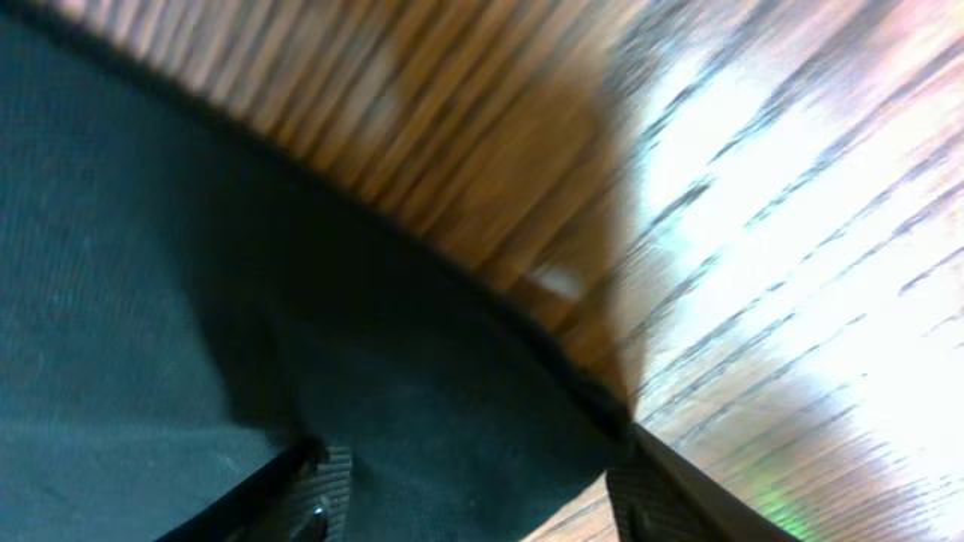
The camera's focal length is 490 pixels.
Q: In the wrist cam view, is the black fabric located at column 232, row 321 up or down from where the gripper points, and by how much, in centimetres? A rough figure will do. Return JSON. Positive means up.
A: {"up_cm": 3}
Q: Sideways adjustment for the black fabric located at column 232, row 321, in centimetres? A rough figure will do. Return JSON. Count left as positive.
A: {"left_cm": 4}
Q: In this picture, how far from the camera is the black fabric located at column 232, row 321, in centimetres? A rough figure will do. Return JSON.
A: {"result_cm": 8}
